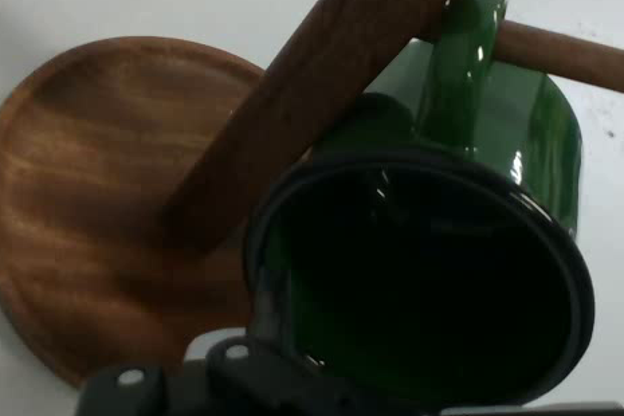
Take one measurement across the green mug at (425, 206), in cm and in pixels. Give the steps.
Real size ≈ 8.6 cm
Edges: (338, 124), (582, 353)
Apparent size = sqrt((582 - 338)^2 + (353 - 124)^2) = 335 px
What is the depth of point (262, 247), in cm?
22.7
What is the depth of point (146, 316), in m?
0.265
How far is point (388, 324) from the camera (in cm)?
25.5
